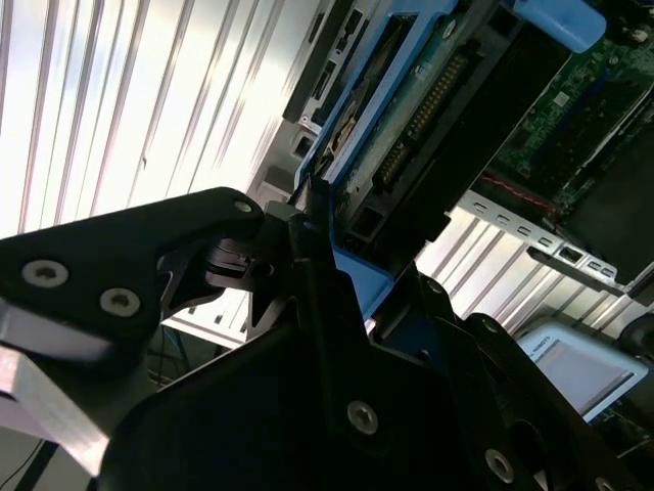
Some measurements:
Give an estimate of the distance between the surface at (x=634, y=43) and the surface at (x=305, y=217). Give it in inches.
About 17.2 inches.
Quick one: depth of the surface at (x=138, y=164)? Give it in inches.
About 18.8 inches.
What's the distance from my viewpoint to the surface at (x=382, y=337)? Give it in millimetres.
About 130 millimetres.
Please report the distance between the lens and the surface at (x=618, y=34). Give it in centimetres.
About 38.7 centimetres.
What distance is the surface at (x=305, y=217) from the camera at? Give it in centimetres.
About 12.5 centimetres.
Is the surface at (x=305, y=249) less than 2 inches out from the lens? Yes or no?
No.
